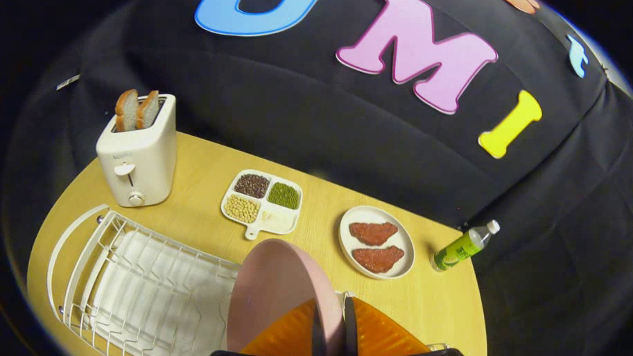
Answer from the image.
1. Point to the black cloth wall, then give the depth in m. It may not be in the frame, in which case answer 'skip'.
[318, 117], 0.54 meters
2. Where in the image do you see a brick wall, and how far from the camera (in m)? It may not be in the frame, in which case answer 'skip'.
skip
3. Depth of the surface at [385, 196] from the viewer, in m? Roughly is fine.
It's roughly 0.73 meters from the lens.
